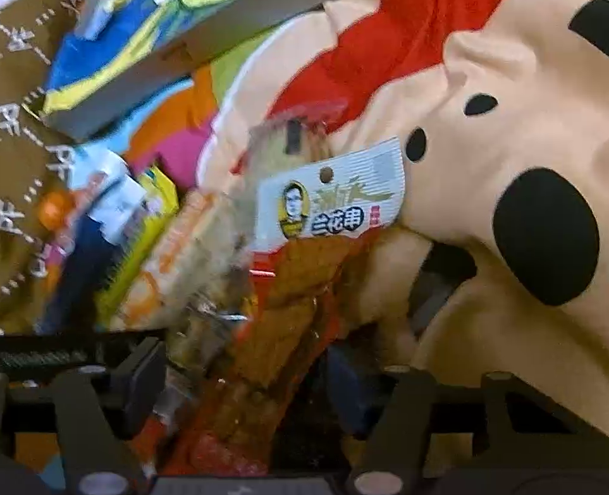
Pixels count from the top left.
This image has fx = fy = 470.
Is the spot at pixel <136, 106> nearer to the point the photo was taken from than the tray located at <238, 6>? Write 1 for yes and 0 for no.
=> 0
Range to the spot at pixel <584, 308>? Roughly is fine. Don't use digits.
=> One hundred five millimetres
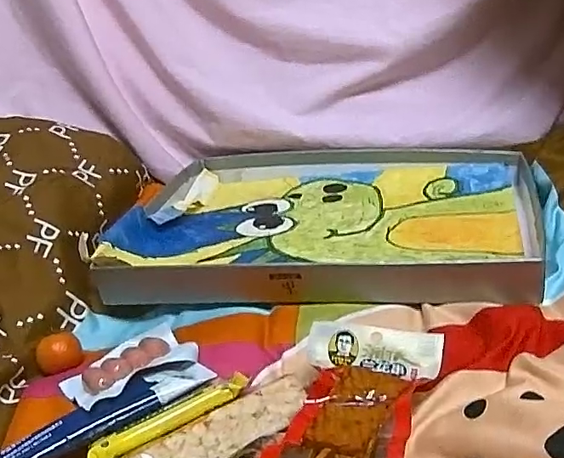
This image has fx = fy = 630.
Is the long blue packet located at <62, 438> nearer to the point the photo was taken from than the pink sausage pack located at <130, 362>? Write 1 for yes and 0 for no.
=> 1
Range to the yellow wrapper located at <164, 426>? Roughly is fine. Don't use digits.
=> Three hundred forty-four millimetres
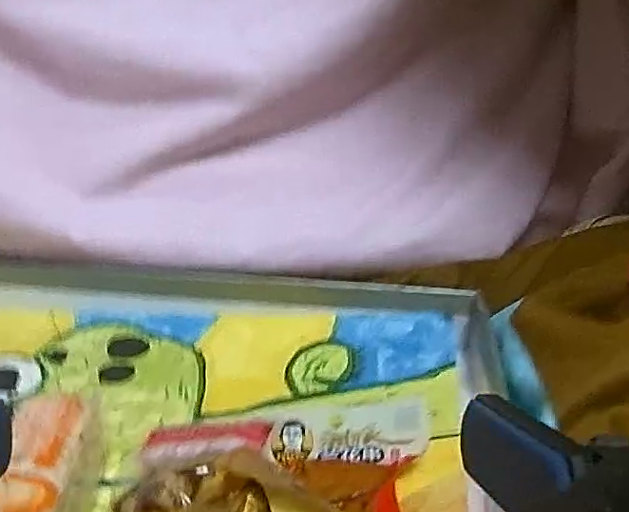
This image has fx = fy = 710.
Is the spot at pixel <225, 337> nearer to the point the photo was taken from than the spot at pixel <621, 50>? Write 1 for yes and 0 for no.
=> 1
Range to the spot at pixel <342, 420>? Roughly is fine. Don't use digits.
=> Three hundred seven millimetres
